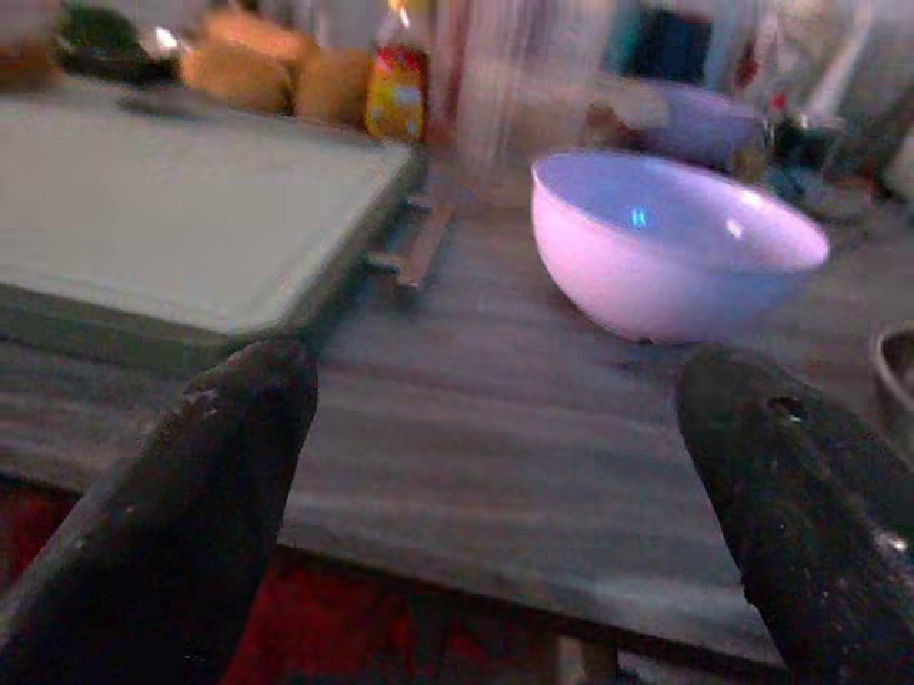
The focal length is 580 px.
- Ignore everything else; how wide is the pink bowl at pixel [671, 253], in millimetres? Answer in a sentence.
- A gripper closing on the pink bowl at pixel [671, 253] needs an opening of about 116 millimetres.
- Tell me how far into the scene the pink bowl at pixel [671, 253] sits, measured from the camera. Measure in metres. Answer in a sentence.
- The pink bowl at pixel [671, 253] has a depth from the camera of 0.223 metres.
